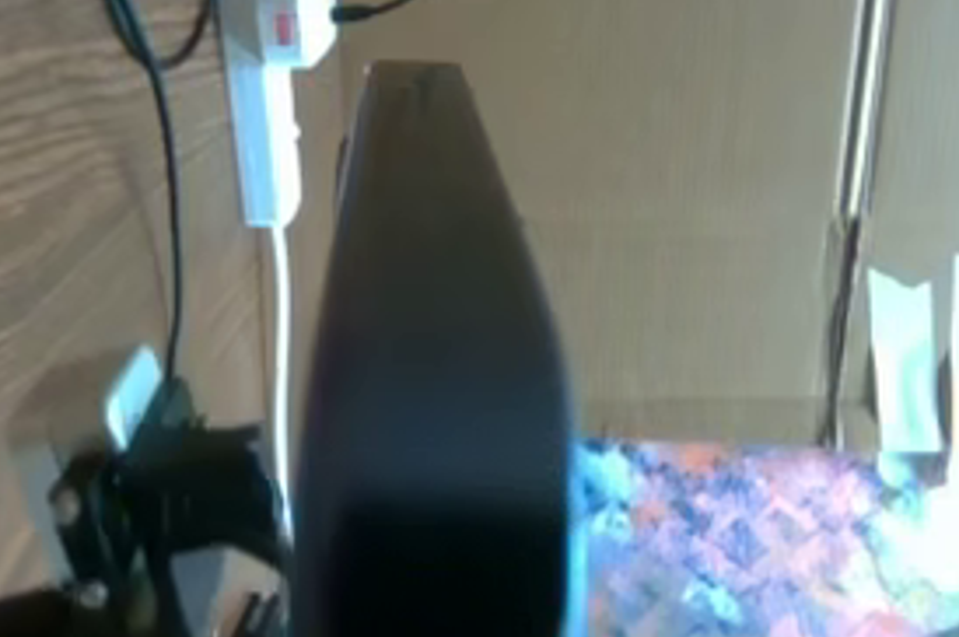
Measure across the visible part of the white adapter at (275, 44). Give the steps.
Real span ≈ 6.0 cm
Edges: (226, 46), (331, 42)
Span in the image = √((331 - 226)² + (46 - 42)²) = 105 px
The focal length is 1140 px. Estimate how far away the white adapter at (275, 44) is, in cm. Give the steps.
Distance = focal length · real span / span in the image = 1140 · 6.0 / 105 = 65.1 cm
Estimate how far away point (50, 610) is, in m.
0.266
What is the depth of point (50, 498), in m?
0.226
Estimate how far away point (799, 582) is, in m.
1.129
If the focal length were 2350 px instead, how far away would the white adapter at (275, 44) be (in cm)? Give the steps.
Distance = focal length · real span / span in the image = 2350 · 6.0 / 105 = 134.3 cm
